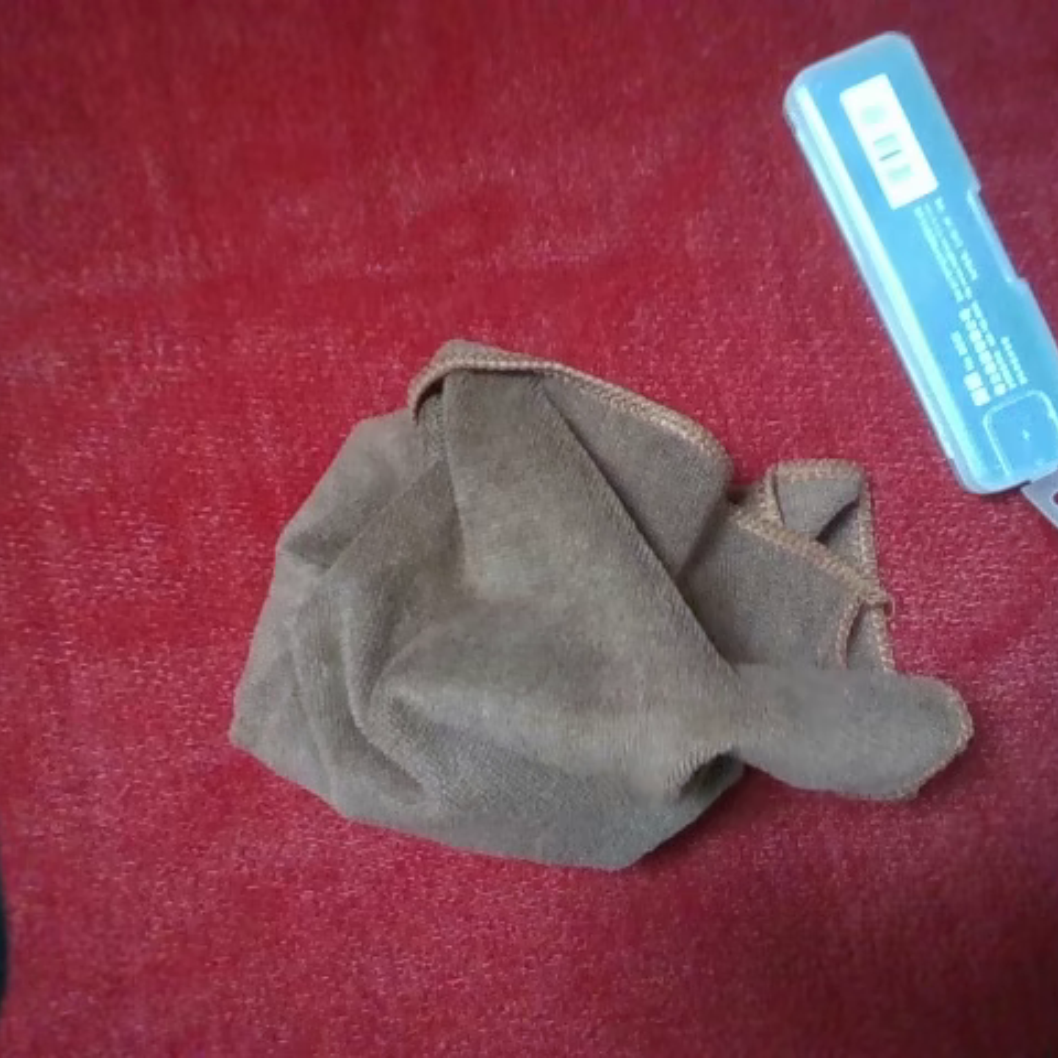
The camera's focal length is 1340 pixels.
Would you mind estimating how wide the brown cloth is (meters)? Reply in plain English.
My estimate is 0.114 m.
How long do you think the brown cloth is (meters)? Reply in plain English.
About 0.181 m.
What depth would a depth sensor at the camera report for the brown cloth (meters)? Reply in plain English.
0.294 m.
